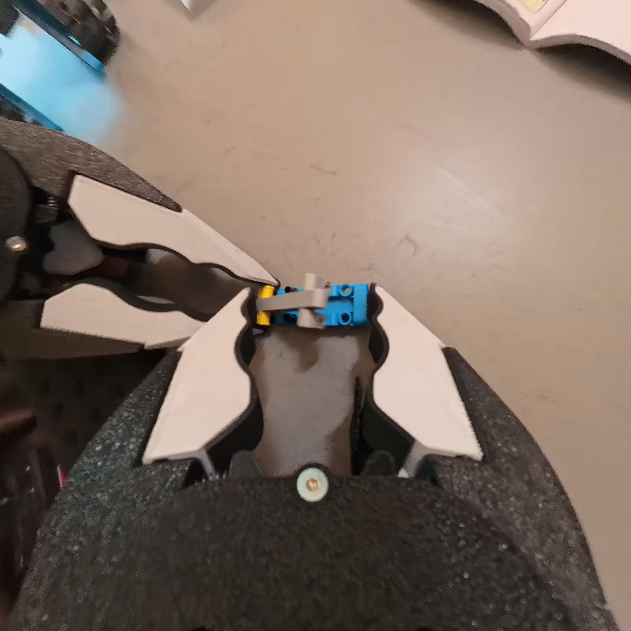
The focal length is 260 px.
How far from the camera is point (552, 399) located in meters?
0.130

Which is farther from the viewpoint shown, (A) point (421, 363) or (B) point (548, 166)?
(B) point (548, 166)

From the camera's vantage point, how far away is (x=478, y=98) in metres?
0.156

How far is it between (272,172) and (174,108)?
11.1 centimetres

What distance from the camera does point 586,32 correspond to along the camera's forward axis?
5.24 inches

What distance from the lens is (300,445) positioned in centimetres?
15.7

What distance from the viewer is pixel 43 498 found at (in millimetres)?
165

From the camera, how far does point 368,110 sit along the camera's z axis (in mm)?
172

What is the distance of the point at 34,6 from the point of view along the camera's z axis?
0.204m

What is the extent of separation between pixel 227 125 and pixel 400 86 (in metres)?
0.125

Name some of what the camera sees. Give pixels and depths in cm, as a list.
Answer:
- blue box (51, 78): 25.8 cm
- small blue brick assembly (348, 303): 15.0 cm

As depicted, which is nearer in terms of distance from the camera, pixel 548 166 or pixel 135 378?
pixel 548 166

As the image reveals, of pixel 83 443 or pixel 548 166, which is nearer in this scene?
pixel 548 166

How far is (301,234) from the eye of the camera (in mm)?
174

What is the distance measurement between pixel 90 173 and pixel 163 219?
31mm

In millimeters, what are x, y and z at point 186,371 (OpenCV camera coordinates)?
(-40, 17, 82)

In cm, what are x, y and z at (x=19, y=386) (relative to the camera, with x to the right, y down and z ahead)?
(-21.6, 5.2, 19.3)

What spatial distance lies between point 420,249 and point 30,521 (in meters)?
0.274
